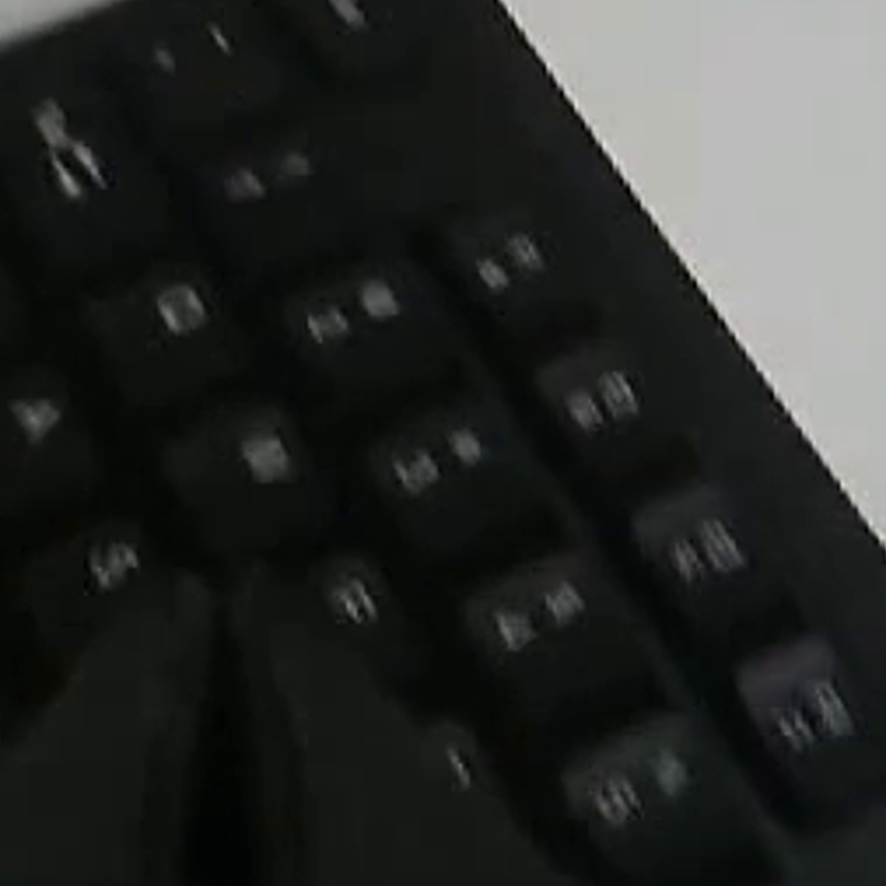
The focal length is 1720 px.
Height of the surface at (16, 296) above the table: 18 mm
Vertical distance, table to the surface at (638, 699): 19 mm
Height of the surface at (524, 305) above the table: 20 mm
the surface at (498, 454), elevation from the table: 20 mm
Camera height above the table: 183 mm
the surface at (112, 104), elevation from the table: 18 mm
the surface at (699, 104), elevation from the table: 0 mm
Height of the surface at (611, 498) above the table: 20 mm
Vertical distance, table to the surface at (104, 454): 18 mm
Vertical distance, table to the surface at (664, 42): 0 mm
